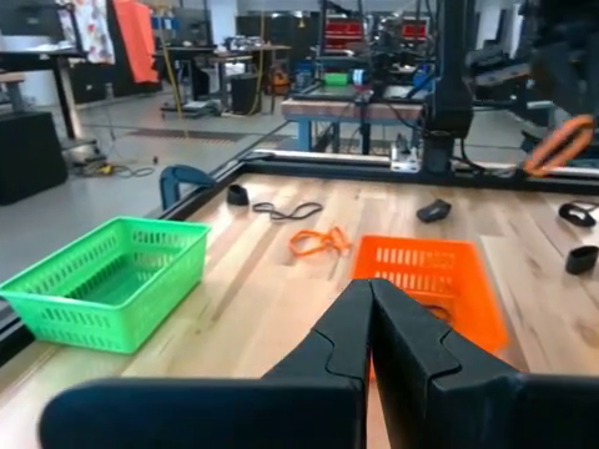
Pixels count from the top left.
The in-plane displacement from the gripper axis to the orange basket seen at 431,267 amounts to 8.3 centimetres to the right and 11.8 centimetres down.
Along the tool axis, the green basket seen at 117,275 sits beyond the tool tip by 28.2 centimetres.
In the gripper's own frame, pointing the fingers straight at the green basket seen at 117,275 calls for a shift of 24.0 centimetres to the left and 13.5 centimetres down.
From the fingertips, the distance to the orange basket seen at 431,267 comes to 30.3 centimetres.
